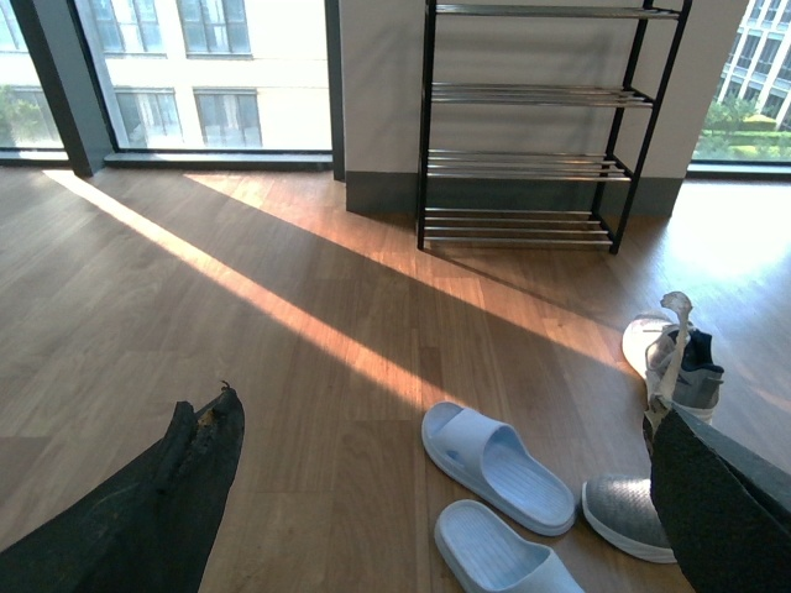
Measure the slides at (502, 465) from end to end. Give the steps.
Physical size ≈ 23.4 cm
Opposite edges: (425, 414), (572, 513)
Size in pixels = √((572 − 425)² + (513 − 414)²) = 177 px
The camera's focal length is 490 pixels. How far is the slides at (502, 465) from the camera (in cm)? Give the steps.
Distance from the camera = focal length × physical size / size in pixels = 490 × 23.4 / 177 = 64.8 cm
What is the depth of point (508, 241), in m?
1.245
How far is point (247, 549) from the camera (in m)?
0.593
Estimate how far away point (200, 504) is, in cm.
8.2
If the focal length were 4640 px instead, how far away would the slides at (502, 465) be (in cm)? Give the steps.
Distance from the camera = focal length × physical size / size in pixels = 4640 × 23.4 / 177 = 613.4 cm
